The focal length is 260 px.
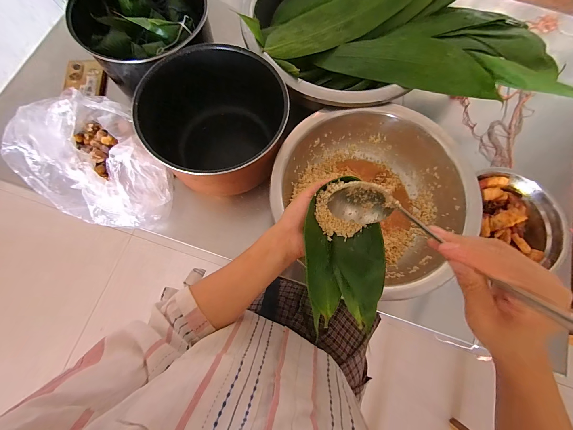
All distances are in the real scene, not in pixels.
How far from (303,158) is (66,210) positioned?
1.346 feet

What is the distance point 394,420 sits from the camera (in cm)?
92.2

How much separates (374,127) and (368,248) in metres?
0.267

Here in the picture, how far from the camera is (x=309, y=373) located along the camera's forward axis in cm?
30.6

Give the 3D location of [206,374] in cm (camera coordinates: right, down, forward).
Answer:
(-7.1, 14.1, 23.1)

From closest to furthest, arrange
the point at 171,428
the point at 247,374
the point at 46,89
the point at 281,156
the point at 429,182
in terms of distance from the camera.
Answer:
the point at 171,428 < the point at 247,374 < the point at 281,156 < the point at 429,182 < the point at 46,89

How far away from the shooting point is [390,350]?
101.1 cm

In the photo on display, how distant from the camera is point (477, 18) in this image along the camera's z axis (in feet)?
1.415

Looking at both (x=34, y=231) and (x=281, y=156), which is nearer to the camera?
(x=281, y=156)

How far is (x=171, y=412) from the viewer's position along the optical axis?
0.191 meters

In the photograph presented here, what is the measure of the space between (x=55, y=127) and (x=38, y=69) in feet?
0.926

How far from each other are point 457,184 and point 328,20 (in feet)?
1.229

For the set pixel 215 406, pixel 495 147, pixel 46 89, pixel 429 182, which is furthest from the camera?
pixel 46 89

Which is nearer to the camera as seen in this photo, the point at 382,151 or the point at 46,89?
the point at 382,151

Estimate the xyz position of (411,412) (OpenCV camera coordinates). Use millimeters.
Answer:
(437, 690, 906)

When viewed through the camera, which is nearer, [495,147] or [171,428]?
[171,428]

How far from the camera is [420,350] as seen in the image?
958mm

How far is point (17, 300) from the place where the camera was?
1.219 meters

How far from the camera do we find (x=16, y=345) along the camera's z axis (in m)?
1.125

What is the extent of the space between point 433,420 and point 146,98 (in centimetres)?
120.8

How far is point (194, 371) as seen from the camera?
9.23 inches

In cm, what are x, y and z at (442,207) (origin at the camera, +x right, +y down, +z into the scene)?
(27.2, -1.2, 45.3)

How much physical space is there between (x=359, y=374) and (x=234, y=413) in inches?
14.83
